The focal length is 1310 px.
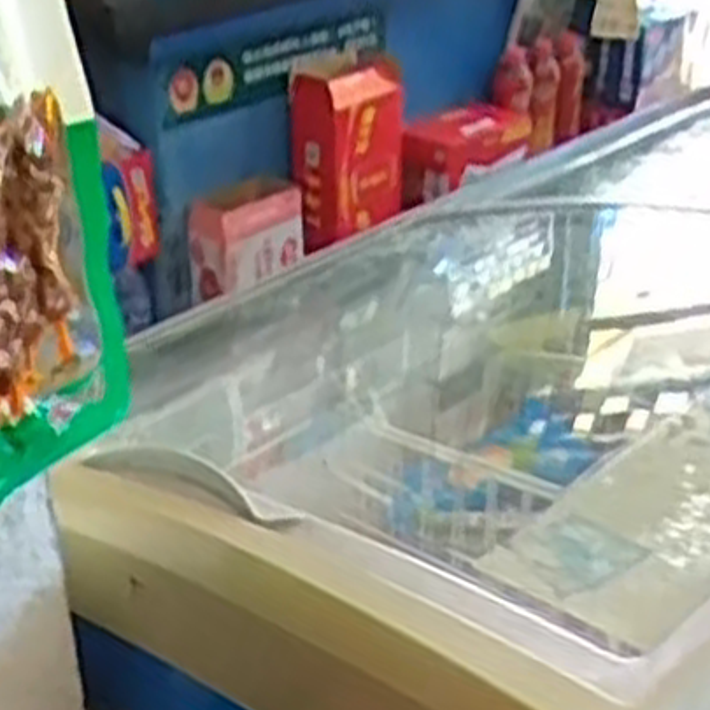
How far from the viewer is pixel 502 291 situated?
1.228 m

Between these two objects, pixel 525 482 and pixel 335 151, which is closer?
pixel 525 482

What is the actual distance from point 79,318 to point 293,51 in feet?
6.974

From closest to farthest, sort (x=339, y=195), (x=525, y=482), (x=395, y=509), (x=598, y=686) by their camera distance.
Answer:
(x=598, y=686) < (x=525, y=482) < (x=395, y=509) < (x=339, y=195)

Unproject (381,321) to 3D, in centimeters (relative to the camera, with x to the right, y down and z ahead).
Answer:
(2.2, -2.8, 112.4)

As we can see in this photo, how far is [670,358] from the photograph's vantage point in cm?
196.6

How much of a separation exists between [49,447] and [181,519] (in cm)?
9.3

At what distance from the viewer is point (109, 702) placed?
0.742m

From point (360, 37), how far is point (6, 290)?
2.185m

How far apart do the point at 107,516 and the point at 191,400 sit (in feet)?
1.223

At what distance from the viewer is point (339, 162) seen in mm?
2699

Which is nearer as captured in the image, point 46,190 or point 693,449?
point 46,190

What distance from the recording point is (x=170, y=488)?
72.1cm

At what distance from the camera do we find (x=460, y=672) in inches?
21.82

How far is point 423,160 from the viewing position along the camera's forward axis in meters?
2.737

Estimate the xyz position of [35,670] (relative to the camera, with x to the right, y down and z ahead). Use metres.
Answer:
(-0.171, 0.169, 0.682)

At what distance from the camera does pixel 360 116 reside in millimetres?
2735

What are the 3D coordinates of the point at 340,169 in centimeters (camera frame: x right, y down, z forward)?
(-3.0, -37.5, 269.3)

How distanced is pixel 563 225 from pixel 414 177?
5.115ft

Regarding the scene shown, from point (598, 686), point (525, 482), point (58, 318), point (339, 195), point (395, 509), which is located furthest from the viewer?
point (339, 195)

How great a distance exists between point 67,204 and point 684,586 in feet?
1.103

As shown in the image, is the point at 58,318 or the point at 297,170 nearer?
the point at 58,318

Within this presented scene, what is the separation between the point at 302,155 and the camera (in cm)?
271.4
